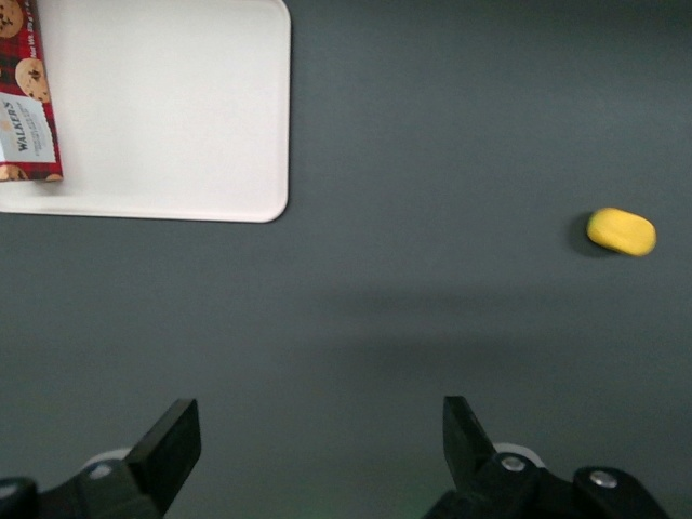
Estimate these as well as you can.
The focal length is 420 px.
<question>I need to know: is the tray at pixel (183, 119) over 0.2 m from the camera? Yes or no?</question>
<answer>Yes.</answer>
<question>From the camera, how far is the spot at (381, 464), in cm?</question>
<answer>The distance from the camera to the spot at (381, 464) is 62.8 cm.</answer>
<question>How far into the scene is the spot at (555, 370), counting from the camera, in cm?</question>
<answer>The distance from the camera to the spot at (555, 370) is 60.5 cm.</answer>
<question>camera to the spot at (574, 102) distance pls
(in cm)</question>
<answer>The camera sees the spot at (574, 102) at a depth of 53.2 cm.</answer>
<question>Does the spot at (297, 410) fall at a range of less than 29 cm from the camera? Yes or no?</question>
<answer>No.</answer>
